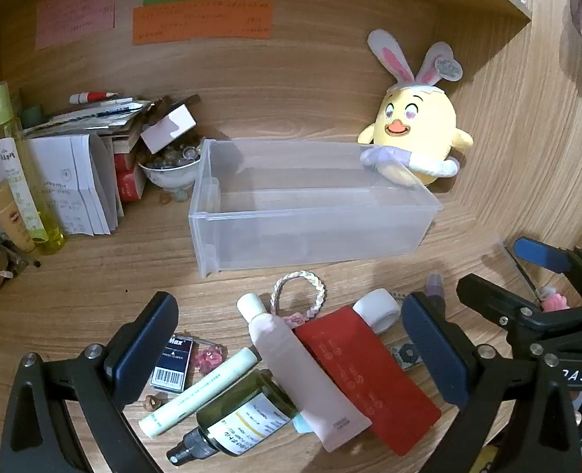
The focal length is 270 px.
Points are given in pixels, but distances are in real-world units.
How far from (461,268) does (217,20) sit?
478 millimetres

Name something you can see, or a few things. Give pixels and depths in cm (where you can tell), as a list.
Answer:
- red pouch [369,381]: 16.2 cm
- pink tube [303,377]: 17.0 cm
- dark green spray bottle [242,416]: 12.7 cm
- clear plastic bin [312,206]
- pale green stick [198,390]: 16.3 cm
- braided bracelet [299,291]

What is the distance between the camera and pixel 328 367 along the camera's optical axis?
170 millimetres

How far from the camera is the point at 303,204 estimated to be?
368mm

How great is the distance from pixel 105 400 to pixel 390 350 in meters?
0.21

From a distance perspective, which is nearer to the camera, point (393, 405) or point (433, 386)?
point (393, 405)

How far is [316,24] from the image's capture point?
324 millimetres

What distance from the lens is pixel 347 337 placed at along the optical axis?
193 mm

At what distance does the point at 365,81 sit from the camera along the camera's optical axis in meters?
0.41

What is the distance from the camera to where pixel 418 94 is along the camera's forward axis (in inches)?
13.56

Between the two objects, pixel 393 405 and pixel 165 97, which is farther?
pixel 165 97

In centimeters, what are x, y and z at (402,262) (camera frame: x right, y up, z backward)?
(13.2, -3.2, -29.9)

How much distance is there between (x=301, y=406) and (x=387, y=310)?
10.3 centimetres

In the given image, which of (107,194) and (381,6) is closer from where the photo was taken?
(107,194)

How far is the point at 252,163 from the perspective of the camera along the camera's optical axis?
355 mm

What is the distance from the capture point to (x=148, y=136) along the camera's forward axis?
29.9 cm

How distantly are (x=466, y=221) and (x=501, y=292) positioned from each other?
1.087 ft

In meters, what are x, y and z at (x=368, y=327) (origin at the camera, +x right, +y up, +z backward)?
(0.062, -0.074, -0.202)
